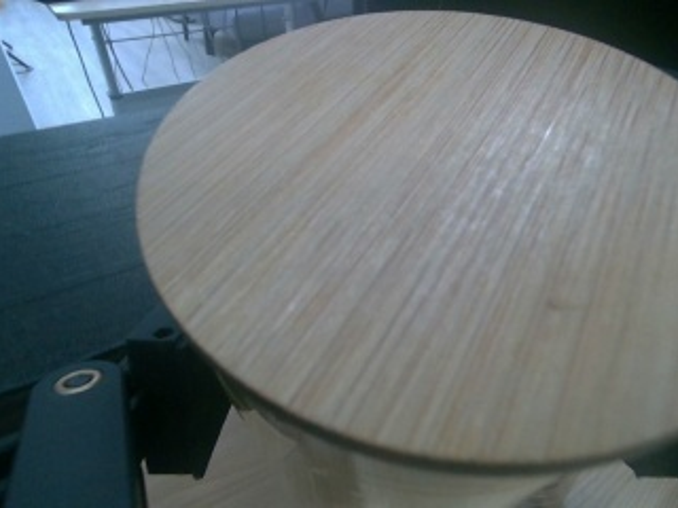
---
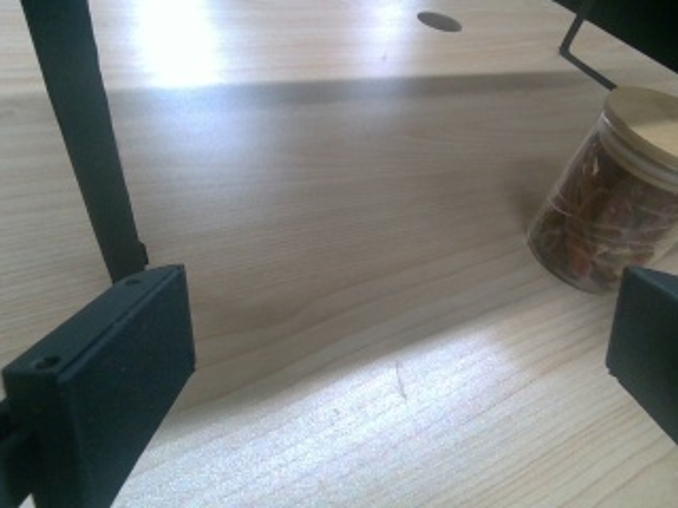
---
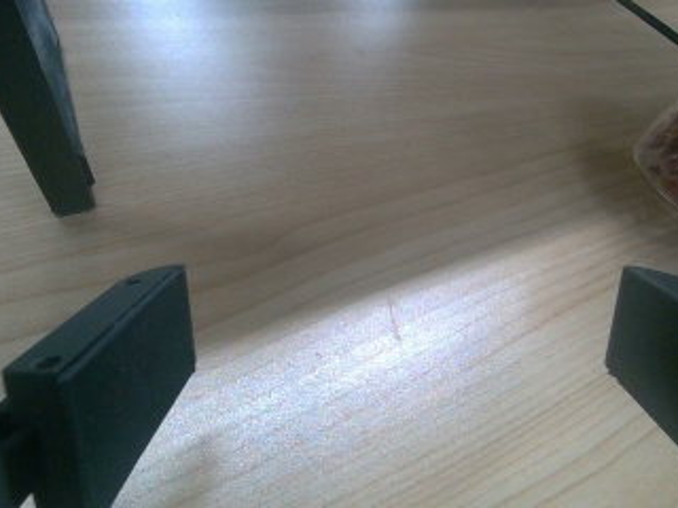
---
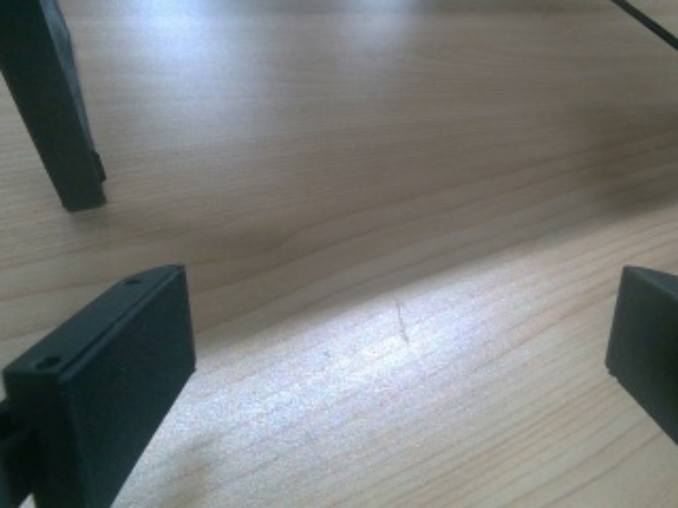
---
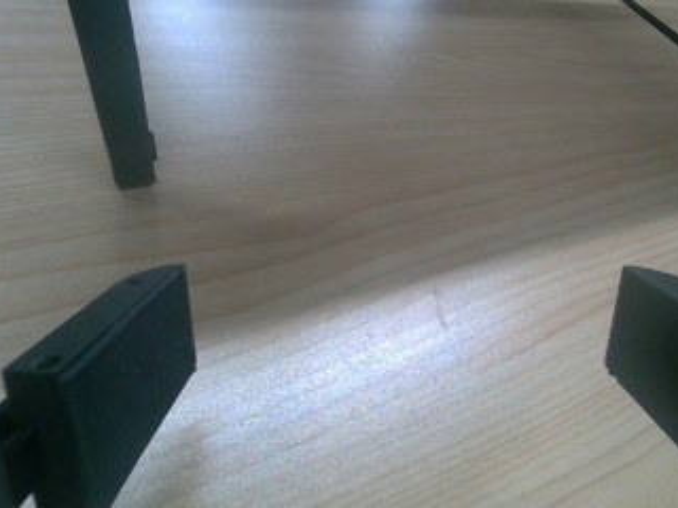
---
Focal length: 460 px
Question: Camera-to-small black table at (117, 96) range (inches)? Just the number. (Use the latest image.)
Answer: 4.8

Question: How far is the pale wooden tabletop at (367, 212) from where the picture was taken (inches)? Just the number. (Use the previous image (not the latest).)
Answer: 6.9

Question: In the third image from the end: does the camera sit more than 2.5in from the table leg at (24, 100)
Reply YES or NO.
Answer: YES

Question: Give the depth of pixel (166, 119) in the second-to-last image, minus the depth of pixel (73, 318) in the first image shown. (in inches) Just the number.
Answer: 2.3

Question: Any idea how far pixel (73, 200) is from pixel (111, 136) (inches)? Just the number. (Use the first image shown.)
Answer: 2.5

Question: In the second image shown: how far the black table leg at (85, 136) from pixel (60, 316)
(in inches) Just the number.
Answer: 2.9

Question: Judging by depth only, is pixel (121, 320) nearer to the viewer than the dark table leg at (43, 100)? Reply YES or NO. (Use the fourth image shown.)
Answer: YES

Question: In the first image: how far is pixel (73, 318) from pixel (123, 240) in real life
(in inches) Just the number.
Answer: 1.5

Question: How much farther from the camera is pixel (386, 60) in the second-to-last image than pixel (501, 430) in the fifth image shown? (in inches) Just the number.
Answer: 4.6

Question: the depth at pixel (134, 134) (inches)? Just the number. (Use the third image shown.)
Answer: 7.0

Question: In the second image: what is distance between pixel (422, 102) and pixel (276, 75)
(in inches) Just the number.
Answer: 4.1

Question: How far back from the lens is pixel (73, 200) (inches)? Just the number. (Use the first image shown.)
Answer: 7.1

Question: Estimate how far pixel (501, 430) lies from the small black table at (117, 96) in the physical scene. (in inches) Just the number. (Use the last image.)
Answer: 5.5

